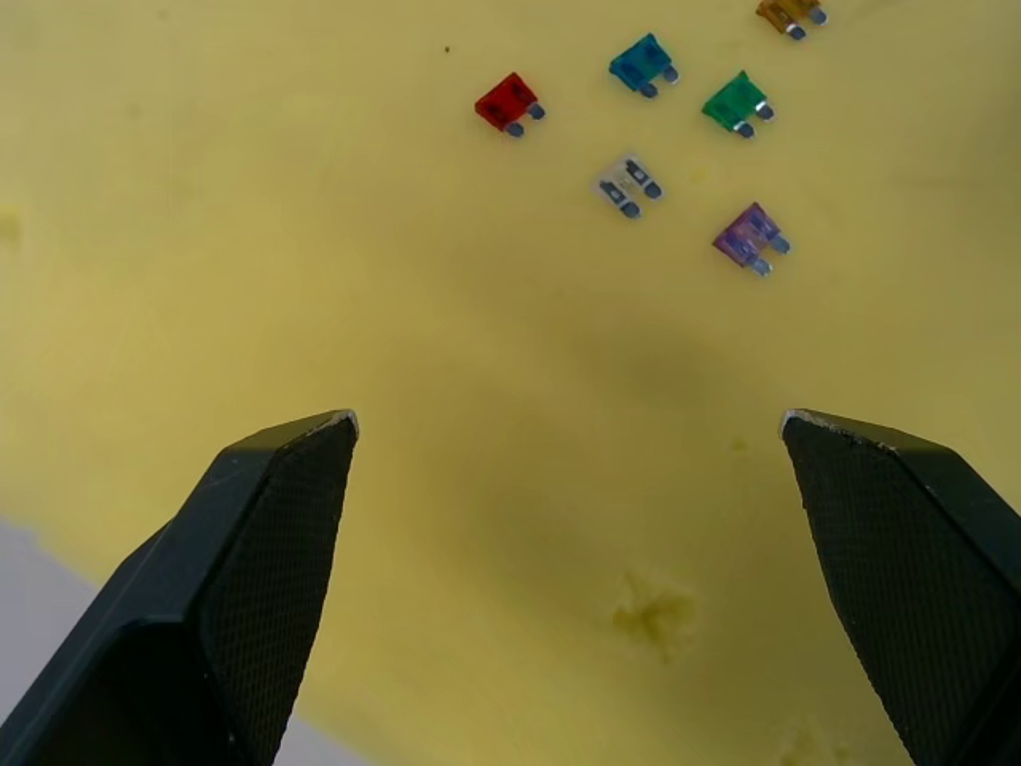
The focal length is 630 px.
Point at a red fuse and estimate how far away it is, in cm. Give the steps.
Pixel: (508, 104)
Endpoints: (491, 125), (532, 90)
Span in the image = sqrt((532 - 491)**2 + (125 - 90)**2) = 54 px
Physical span ~ 1.9 cm
Distance = focal length * physical span / span in the image = 630 * 1.9 / 54 = 22.2 cm
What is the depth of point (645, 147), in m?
0.207
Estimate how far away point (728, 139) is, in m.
0.205
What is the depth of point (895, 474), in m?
0.074
